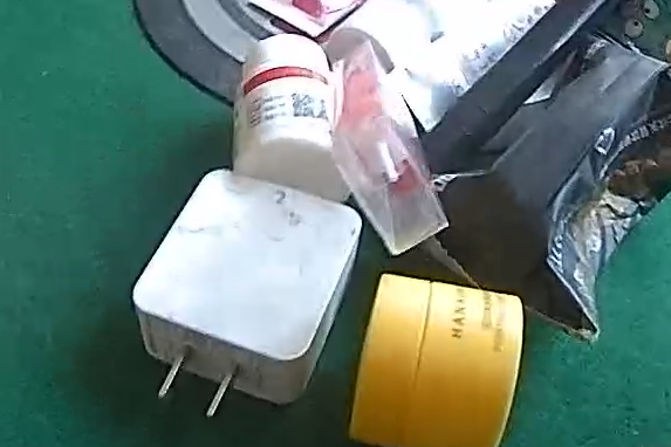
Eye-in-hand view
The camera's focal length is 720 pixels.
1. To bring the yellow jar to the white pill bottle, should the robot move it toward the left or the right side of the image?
Left.
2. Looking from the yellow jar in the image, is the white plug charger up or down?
Up.
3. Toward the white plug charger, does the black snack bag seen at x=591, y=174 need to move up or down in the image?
Down.
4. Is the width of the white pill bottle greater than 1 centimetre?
Yes.
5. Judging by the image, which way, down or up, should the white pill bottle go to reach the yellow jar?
Down.
